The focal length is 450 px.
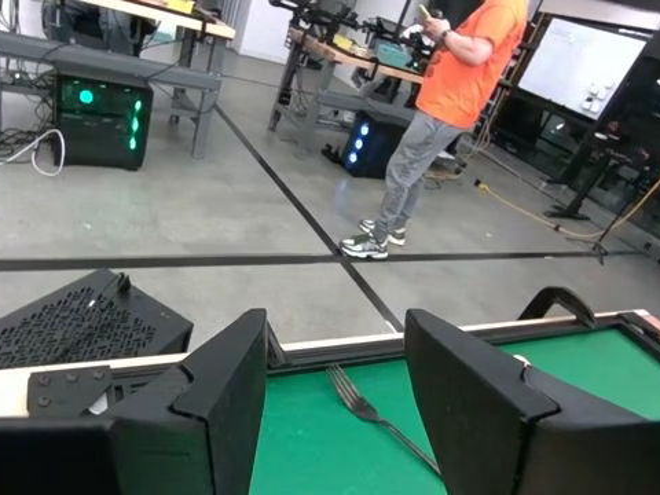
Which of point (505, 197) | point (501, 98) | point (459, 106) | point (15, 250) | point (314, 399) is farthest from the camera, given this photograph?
point (501, 98)

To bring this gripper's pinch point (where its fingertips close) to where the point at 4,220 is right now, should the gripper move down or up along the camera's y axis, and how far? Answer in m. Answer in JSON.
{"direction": "up", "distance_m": 0.135}

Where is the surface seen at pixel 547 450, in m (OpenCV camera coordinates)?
(0.027, 0.026, 0.058)

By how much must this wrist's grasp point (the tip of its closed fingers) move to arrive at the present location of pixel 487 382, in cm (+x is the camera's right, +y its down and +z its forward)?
(2.3, 0.1, -3.9)

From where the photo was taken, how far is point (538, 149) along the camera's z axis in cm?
547.9

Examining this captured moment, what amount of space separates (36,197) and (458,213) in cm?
286.5

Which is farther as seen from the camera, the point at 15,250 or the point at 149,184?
the point at 149,184

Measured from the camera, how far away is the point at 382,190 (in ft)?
11.394

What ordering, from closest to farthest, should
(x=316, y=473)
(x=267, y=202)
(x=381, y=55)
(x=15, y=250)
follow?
(x=316, y=473), (x=15, y=250), (x=267, y=202), (x=381, y=55)

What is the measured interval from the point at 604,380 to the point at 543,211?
401.3 centimetres

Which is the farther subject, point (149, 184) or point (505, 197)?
point (505, 197)

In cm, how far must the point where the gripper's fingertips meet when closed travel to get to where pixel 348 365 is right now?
41.6

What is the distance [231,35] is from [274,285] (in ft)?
4.673

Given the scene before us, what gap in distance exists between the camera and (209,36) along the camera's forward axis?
2476 mm

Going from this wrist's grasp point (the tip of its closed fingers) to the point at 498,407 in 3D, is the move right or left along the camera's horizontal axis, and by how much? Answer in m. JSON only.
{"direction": "right", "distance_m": 0.024}

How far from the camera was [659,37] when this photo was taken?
398.2 cm

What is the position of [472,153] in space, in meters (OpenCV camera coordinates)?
(1.575, -1.051, 5.112)

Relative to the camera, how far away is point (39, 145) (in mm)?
2384

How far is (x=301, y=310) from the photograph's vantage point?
1.926 meters

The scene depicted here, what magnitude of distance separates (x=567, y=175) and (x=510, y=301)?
10.240 feet

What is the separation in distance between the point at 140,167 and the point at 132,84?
0.473m

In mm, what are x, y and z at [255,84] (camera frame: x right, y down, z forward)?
(-859, -1847, 5011)

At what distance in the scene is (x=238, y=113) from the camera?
12.974 feet

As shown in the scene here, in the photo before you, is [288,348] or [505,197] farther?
[505,197]

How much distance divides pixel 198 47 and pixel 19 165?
1.223 m

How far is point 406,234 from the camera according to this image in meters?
2.940

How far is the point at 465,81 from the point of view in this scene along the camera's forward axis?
2.052 metres
